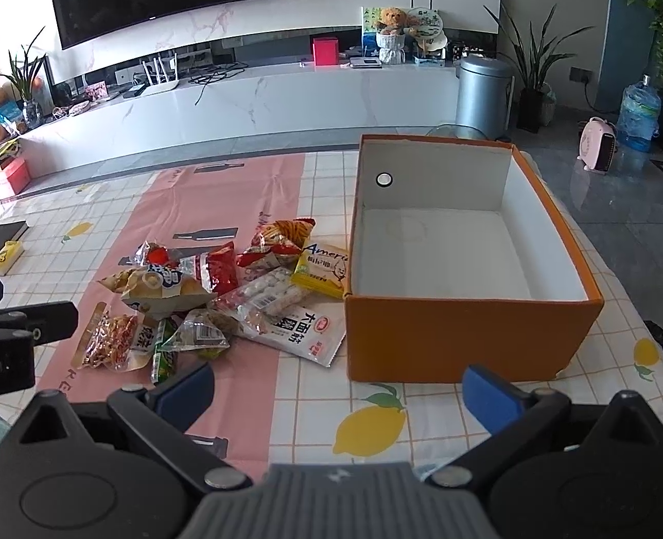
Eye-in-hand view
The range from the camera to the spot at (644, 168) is 155 centimetres.
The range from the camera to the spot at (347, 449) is 30 centimetres.
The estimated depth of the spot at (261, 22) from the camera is 169 centimetres.
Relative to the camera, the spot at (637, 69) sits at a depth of 169 centimetres.
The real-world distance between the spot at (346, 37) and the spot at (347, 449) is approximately 204 centimetres.
